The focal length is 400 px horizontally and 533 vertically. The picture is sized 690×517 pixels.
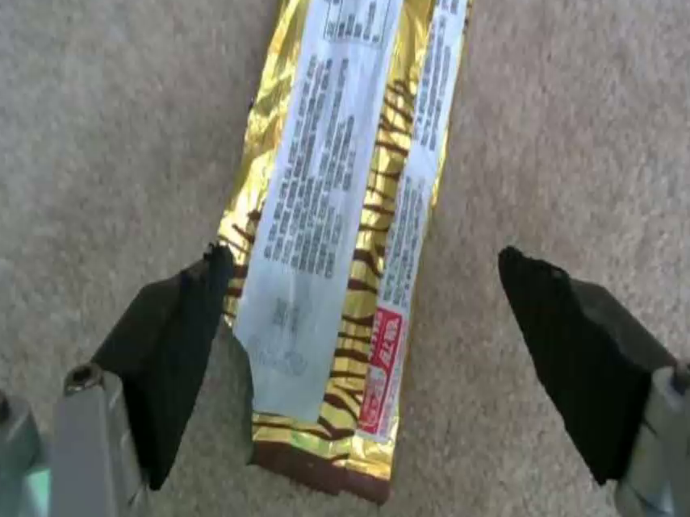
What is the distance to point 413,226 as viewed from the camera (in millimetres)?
143

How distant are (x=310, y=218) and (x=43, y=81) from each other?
9.6cm

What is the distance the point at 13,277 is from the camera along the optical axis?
0.407ft

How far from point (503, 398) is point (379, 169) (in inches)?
3.15

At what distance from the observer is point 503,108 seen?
159 mm

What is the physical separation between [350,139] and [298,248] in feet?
0.12

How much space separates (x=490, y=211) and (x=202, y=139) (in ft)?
0.36

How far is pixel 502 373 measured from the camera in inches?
5.90

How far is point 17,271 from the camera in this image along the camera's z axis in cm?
12.4

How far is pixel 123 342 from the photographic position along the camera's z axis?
8.4 centimetres

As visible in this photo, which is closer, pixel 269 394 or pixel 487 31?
pixel 269 394

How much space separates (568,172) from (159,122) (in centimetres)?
15.8

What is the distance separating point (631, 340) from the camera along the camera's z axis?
0.291 ft

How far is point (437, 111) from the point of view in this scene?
148mm

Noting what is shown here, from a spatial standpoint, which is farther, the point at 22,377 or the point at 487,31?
the point at 487,31

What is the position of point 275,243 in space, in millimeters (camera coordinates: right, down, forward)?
(-24, -4, 134)

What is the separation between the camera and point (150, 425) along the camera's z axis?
8.1 centimetres

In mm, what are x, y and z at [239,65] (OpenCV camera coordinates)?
(-38, -52, 142)

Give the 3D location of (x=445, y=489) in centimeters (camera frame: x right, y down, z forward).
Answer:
(3.7, 6.3, 14.2)

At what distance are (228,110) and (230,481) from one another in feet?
0.32
